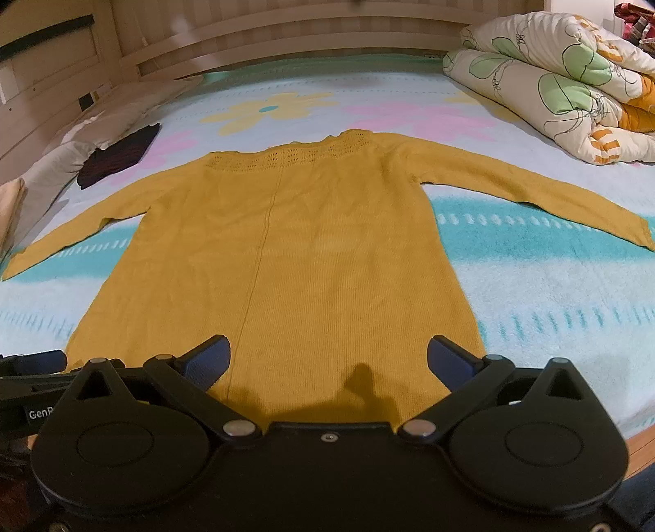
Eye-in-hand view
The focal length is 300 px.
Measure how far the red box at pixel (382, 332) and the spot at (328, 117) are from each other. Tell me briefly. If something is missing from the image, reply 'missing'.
missing
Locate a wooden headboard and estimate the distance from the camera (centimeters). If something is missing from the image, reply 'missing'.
(286, 37), 92.6 cm
